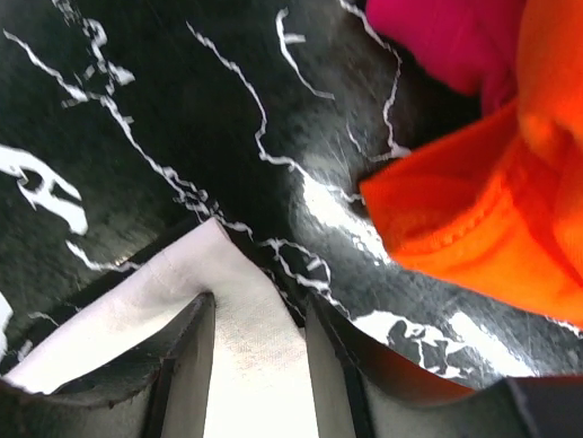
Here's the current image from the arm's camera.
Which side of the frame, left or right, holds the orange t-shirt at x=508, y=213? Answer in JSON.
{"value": "right"}
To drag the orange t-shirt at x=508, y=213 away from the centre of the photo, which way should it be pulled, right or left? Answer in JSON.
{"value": "right"}
